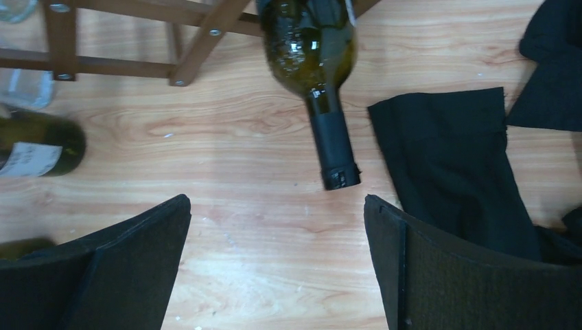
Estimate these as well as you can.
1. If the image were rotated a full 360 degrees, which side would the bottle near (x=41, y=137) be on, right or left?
Left.
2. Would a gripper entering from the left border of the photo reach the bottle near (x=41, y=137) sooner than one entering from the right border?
Yes.
